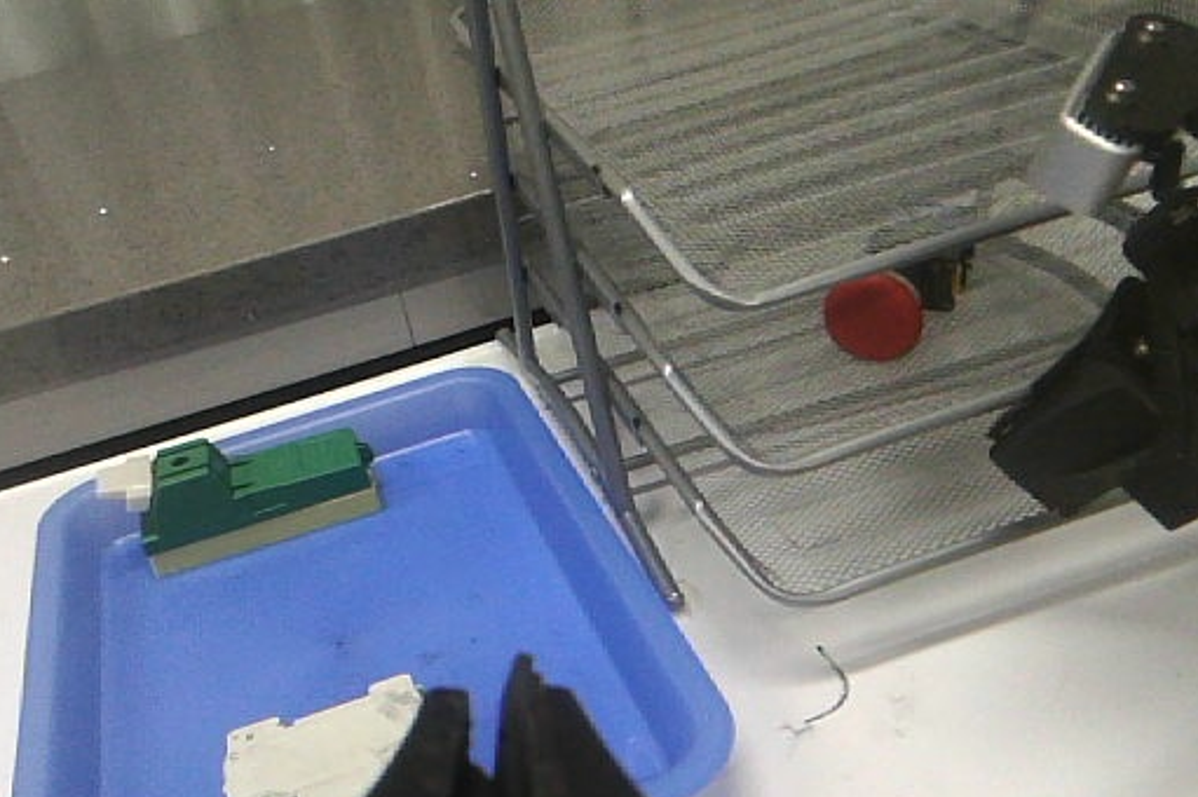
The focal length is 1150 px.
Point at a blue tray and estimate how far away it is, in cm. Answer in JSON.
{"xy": [493, 559], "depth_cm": 53.9}
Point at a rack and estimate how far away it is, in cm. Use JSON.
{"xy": [713, 160], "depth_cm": 48.5}
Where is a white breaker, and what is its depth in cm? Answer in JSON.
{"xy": [296, 772], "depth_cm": 40.9}
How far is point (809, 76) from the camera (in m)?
0.544
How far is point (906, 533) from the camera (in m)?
0.500
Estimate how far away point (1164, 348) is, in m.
0.328
